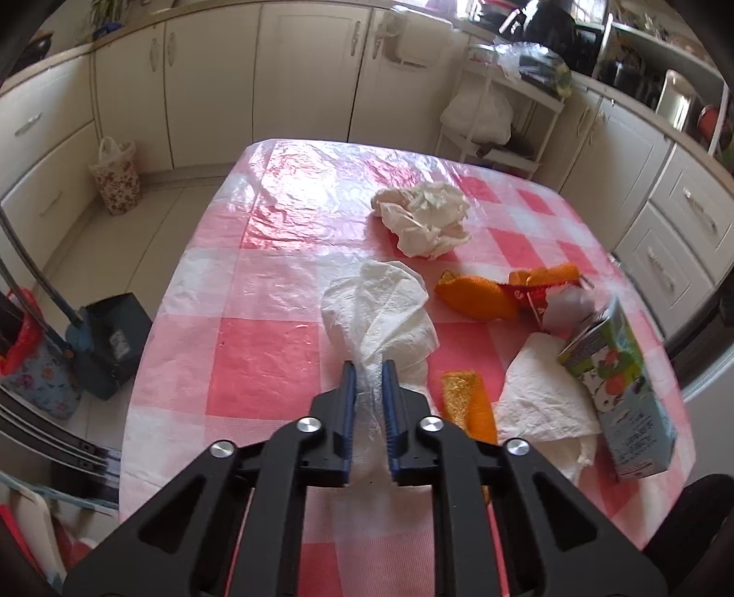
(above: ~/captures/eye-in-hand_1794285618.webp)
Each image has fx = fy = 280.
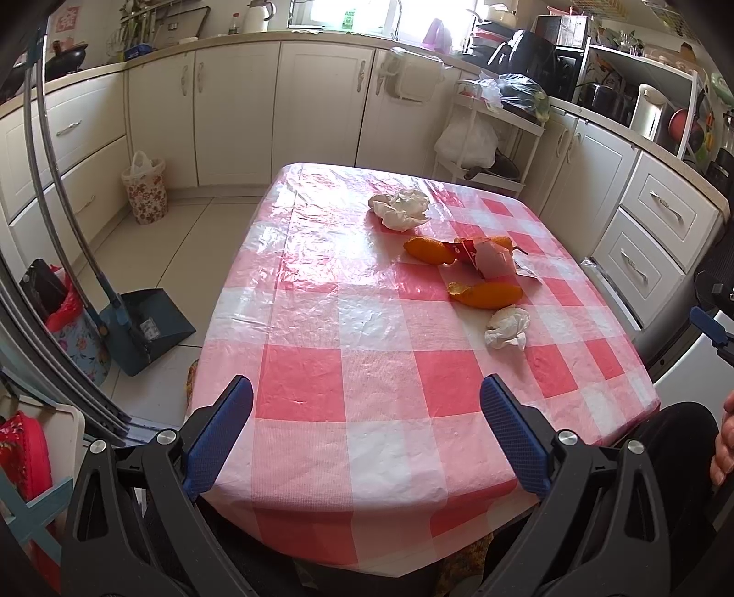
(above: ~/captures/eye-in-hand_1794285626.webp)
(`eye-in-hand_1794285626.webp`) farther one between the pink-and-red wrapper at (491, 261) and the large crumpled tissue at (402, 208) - The large crumpled tissue
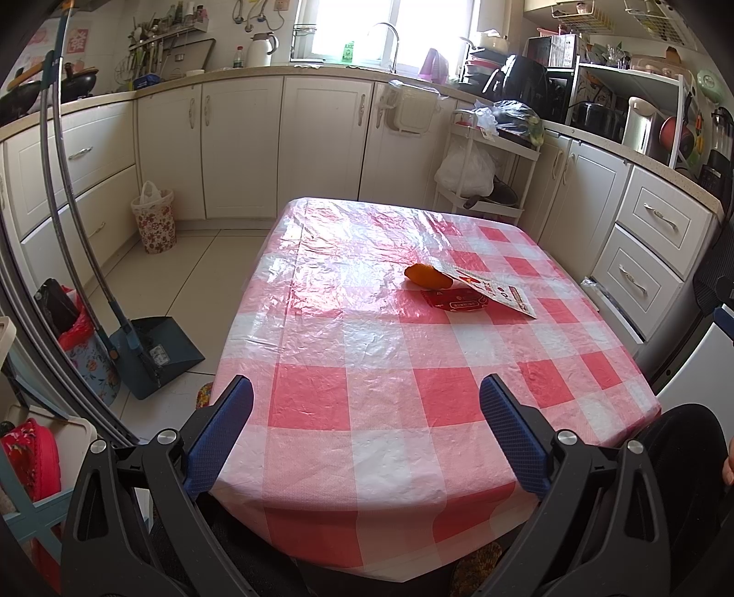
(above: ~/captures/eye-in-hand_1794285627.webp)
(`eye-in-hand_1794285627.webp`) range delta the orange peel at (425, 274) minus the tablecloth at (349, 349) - 0.082 meters
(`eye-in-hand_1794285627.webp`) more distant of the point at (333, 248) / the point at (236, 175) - The point at (236, 175)
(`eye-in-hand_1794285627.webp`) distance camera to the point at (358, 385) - 0.204 meters
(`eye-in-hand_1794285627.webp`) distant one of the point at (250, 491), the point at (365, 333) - The point at (365, 333)
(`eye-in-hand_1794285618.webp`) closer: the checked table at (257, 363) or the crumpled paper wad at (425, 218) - The checked table
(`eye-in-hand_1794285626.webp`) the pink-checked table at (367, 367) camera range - 0.194 meters
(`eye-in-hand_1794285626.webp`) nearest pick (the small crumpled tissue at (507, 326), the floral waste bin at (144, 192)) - The small crumpled tissue
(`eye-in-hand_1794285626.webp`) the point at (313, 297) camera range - 0.233 meters
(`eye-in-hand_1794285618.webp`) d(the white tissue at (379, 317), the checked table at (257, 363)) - 0.064 meters
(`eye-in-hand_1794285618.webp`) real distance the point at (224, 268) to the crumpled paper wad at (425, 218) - 0.138 meters
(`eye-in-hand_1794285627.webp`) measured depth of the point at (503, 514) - 0.156 meters
